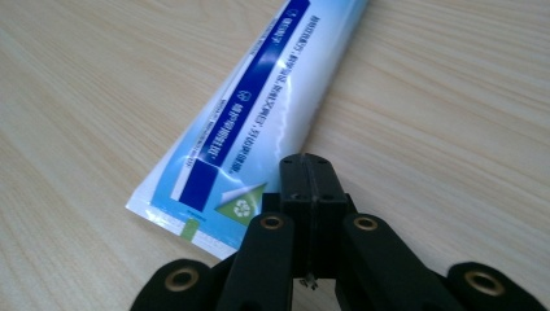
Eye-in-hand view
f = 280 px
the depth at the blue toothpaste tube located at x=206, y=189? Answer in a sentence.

I'd say 105 mm.

